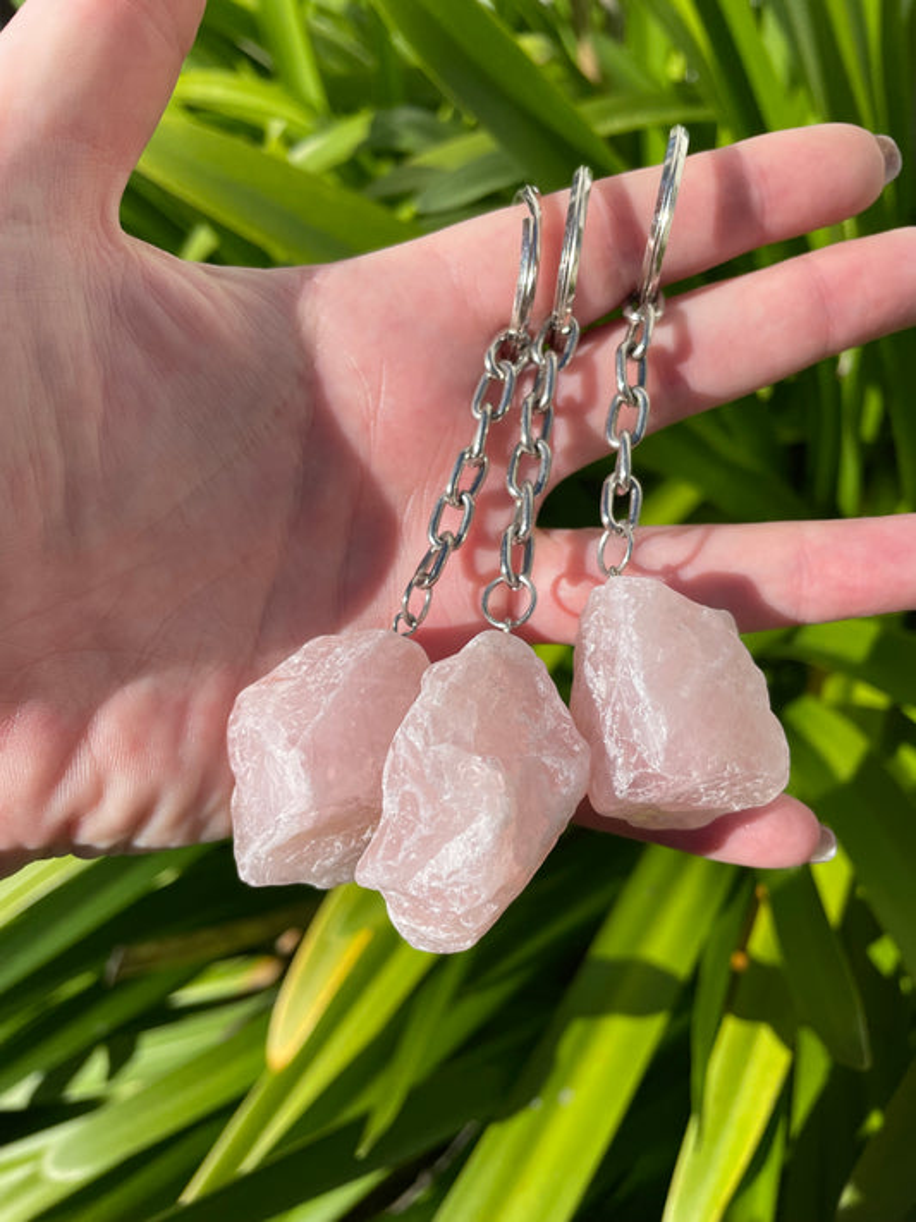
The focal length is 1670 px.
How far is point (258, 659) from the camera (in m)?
0.286
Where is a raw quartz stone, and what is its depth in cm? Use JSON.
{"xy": [473, 793], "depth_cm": 25.2}
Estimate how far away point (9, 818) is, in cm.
27.9
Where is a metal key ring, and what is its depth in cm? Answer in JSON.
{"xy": [664, 213], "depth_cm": 27.6}
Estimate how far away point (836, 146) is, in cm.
28.8
